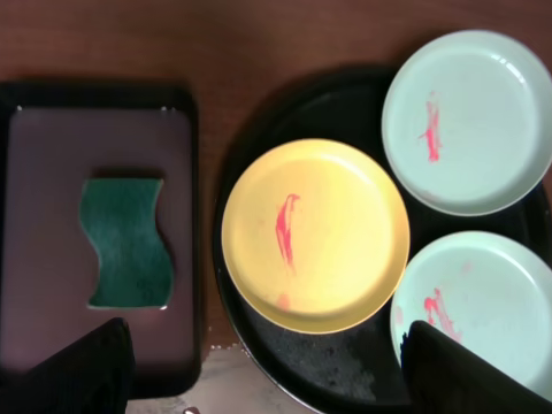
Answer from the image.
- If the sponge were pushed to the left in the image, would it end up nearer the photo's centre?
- No
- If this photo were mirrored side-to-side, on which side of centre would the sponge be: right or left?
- Right
